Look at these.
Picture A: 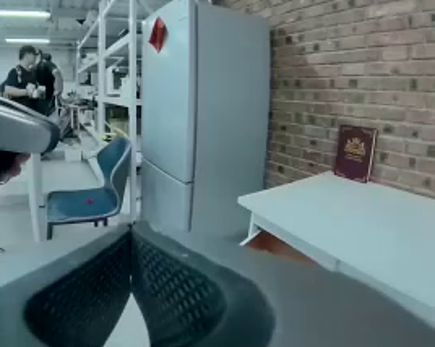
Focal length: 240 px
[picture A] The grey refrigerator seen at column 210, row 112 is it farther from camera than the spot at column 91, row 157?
nope

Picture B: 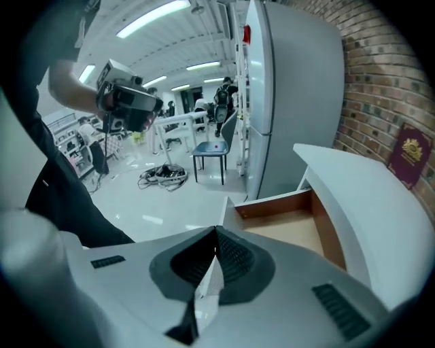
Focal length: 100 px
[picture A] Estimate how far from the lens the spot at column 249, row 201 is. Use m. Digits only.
0.87

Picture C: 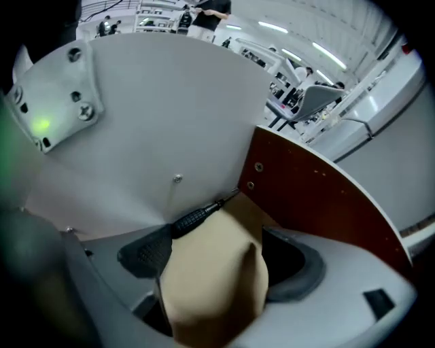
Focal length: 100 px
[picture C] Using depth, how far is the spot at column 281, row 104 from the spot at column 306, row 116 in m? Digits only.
0.27

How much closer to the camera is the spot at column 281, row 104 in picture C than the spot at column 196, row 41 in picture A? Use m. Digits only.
0.31

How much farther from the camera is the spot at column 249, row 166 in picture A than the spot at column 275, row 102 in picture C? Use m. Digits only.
0.73

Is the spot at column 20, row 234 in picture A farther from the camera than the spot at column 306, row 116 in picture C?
yep

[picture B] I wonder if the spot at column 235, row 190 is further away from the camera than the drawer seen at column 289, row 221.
yep

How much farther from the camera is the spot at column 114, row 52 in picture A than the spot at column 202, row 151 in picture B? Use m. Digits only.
0.53

